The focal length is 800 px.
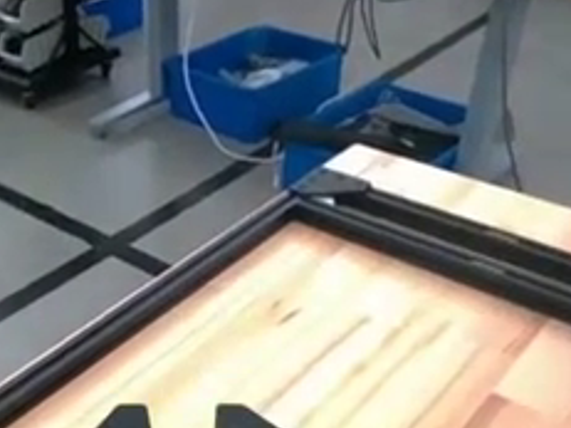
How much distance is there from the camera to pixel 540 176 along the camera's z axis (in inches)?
112.19

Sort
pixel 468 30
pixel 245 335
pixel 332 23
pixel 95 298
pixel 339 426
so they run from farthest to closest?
pixel 468 30 > pixel 332 23 > pixel 95 298 > pixel 245 335 > pixel 339 426

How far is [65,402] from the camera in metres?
0.573

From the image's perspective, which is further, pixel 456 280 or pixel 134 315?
pixel 456 280

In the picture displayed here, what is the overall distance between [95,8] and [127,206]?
1313 mm

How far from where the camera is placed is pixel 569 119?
326.6cm

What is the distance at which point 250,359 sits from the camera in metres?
0.637

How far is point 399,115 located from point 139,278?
3.496 ft

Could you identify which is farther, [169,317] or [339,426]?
[169,317]

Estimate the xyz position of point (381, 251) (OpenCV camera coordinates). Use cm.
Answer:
(8.6, 3.7, 78.9)

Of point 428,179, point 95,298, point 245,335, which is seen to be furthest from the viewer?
point 95,298

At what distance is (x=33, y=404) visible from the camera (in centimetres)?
56.7

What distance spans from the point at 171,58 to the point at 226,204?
79.3 centimetres

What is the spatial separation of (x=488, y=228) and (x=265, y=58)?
2698 mm

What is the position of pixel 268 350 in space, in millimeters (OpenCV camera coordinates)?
(-15, 109, 649)

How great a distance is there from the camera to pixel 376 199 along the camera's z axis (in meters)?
0.842

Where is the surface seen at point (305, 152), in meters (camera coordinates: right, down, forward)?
(0.049, -0.186, 2.584)

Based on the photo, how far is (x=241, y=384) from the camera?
61.0 cm

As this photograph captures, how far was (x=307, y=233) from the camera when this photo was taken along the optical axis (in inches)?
31.85

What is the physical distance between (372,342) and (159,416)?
0.629 feet

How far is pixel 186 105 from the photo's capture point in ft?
10.105

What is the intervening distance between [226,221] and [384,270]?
1769 mm
